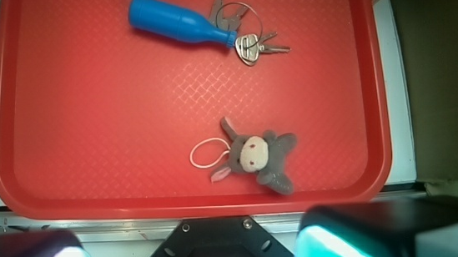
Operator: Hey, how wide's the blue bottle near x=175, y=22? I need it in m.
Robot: 0.03 m
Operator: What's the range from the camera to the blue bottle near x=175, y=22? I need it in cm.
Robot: 30 cm
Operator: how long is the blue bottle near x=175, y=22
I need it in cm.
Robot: 12 cm
